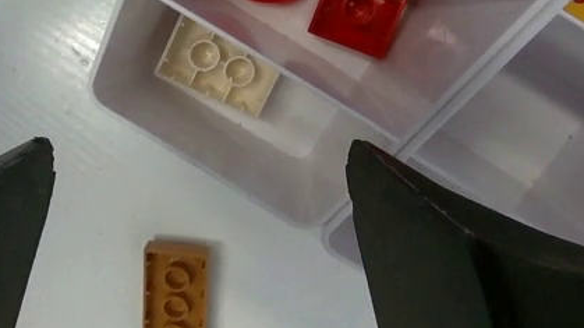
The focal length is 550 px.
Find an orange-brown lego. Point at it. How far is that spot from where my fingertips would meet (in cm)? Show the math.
Where the fingertips would meet: pixel (197, 153), depth ≈ 14.9 cm
Orange-brown lego: pixel (176, 268), depth ≈ 26.6 cm
Forward = object depth − fingertip depth = 26.6 − 14.9 = 11.7 cm
Right of the fingertips ≈ -1.5 cm
Down from the fingertips ≈ 7.0 cm
Distance = √(forward² + right² + down²) = √(11.7² + (-1.5)² + 7.0²) = 13.7 cm
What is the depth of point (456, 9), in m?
0.173
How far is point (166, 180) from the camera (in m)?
0.269
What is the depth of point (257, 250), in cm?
27.1
